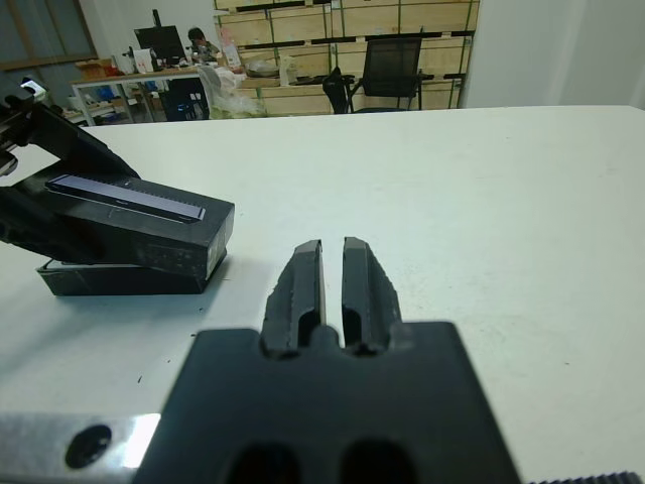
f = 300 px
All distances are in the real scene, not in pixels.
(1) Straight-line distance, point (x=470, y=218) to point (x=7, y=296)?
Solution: Approx. 0.36 meters.
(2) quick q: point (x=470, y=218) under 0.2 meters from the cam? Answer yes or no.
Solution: No.
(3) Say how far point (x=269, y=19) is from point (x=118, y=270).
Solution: Approx. 2.85 meters.
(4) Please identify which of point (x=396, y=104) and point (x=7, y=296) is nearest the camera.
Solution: Point (x=7, y=296).
